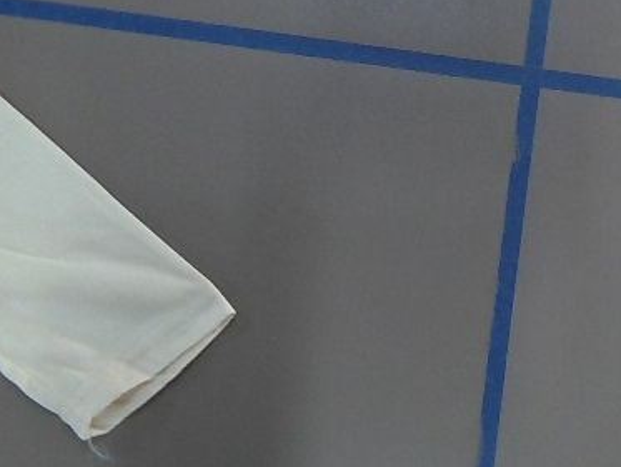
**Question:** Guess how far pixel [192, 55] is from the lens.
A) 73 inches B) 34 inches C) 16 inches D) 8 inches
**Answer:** C) 16 inches

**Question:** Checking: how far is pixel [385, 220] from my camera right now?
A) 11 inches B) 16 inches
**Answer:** B) 16 inches

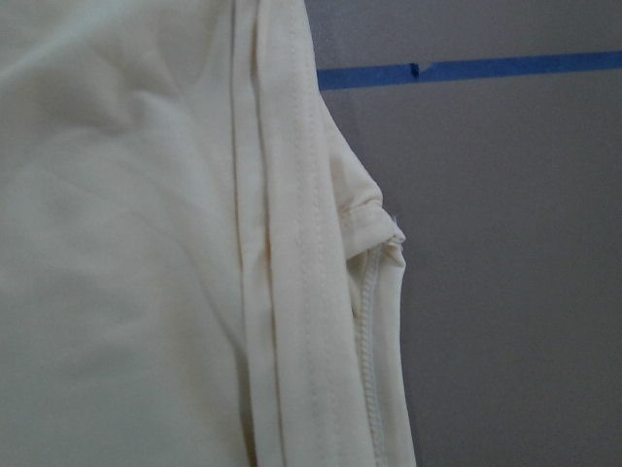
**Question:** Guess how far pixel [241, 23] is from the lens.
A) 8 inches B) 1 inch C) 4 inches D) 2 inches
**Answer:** A) 8 inches

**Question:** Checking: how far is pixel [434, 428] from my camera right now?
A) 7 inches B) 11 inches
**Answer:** A) 7 inches

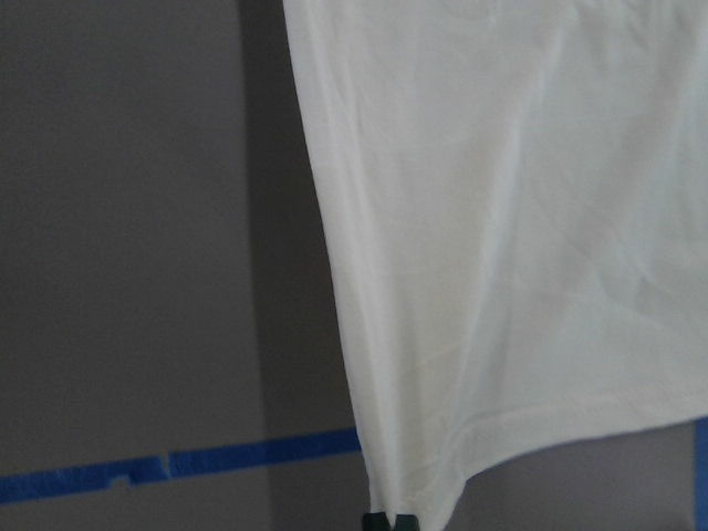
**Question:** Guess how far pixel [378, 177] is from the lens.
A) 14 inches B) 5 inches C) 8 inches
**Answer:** C) 8 inches

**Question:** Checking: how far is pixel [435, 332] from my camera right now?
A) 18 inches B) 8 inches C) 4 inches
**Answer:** B) 8 inches

